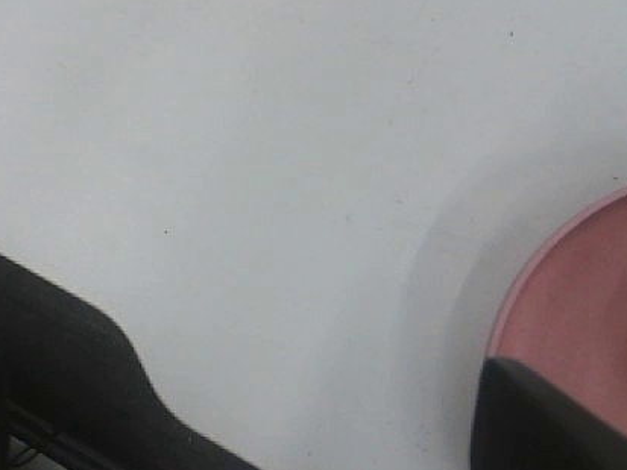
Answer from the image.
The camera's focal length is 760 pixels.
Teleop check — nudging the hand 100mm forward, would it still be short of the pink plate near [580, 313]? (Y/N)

Y

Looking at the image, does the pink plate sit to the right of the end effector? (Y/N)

Y

